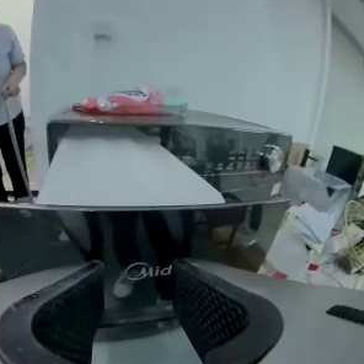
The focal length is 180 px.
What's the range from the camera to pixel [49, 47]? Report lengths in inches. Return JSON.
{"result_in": 25.1}
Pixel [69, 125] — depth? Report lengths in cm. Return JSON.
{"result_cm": 24.5}
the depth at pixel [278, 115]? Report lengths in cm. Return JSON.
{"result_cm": 152.2}
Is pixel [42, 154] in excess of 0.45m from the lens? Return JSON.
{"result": true}
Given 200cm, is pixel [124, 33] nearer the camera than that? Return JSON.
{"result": true}
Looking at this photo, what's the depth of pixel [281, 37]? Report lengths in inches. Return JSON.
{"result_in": 48.2}
